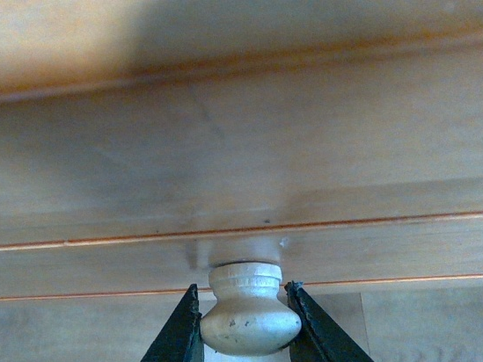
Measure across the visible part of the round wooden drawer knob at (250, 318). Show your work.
Actual size ≈ 2.1 cm
Edges: (250, 261), (250, 356)
Apparent size = 356 − 261 = 95 px
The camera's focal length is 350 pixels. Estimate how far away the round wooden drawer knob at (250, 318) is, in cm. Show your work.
Distance = focal length × actual size / apparent size = 350 × 2.1 / 95 = 7.7 cm
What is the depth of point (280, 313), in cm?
7.8
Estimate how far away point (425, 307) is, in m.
0.379
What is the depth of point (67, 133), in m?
0.043
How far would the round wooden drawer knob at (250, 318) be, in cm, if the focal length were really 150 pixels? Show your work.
Distance = focal length × actual size / apparent size = 150 × 2.1 / 95 = 3.3 cm
